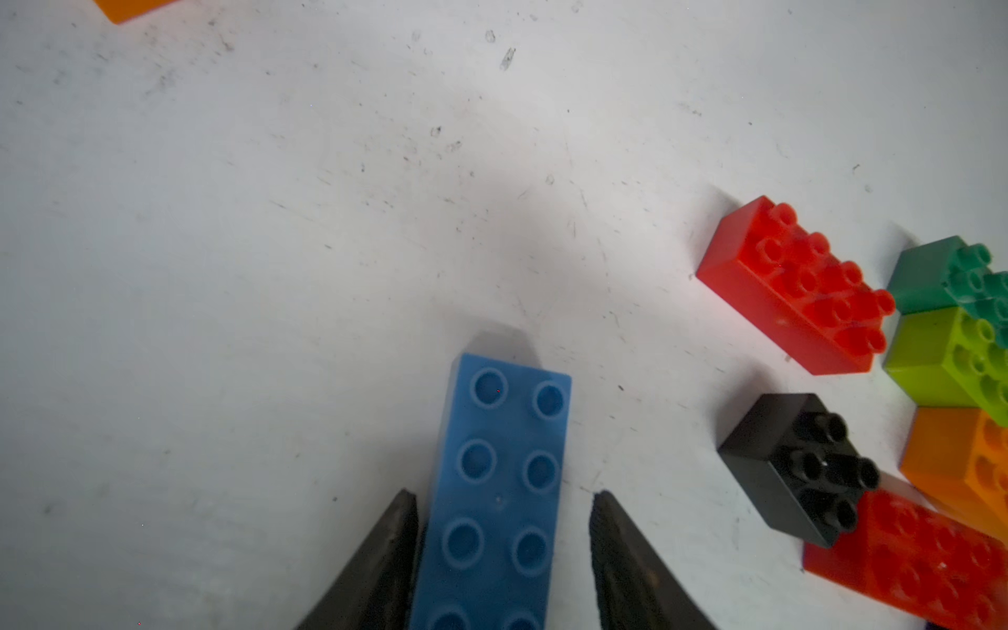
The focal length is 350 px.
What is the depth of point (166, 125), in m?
0.10
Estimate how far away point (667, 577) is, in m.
0.07
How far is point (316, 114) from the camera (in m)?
0.12
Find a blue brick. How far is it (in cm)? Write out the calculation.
Pixel: (491, 528)
Endpoints: (433, 491), (557, 509)
Size in the image = sqrt((557 - 433)^2 + (509 - 491)^2) = 125 px
Actual size ≈ 3.0 cm
Depth = focal length * actual size / size in the image = 350 * 3.0 / 125 = 8.4 cm
